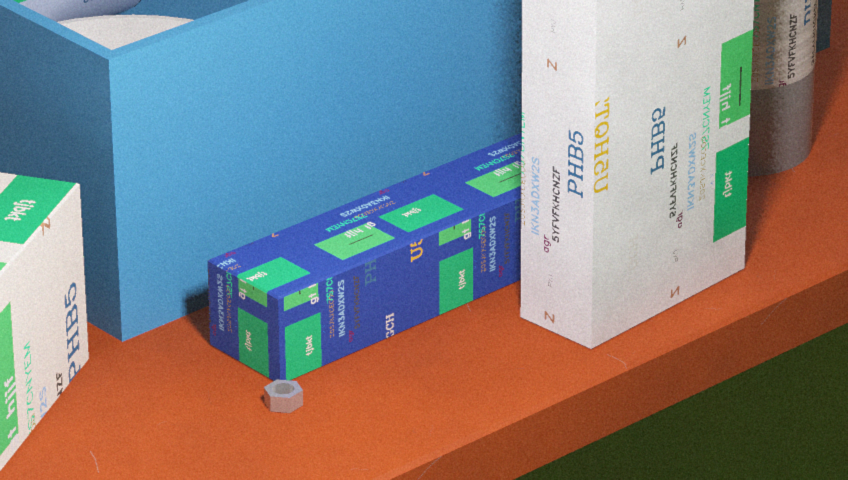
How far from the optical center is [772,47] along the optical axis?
1.607 m

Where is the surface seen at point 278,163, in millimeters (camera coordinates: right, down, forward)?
(-57, -30, 1534)

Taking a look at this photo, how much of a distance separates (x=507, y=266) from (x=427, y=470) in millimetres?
136

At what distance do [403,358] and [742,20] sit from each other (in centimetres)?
18.4

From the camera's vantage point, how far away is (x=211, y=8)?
5.840 feet

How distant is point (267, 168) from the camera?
153.1 centimetres

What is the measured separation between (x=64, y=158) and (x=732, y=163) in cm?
26.0

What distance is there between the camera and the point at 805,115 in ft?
5.364

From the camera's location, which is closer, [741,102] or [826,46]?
[741,102]

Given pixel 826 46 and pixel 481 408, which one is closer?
pixel 481 408

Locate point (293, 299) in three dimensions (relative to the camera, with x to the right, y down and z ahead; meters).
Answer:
(-0.049, 0.022, 1.467)

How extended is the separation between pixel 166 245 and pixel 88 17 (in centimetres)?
23.4

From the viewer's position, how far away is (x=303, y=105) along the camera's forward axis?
60.34 inches

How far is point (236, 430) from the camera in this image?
145.0 cm

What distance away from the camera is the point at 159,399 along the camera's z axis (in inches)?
57.89

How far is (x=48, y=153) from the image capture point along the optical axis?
150.7 centimetres

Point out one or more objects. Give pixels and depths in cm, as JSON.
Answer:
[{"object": "nut", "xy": [283, 396], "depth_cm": 145.8}]

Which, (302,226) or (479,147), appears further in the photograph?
(479,147)
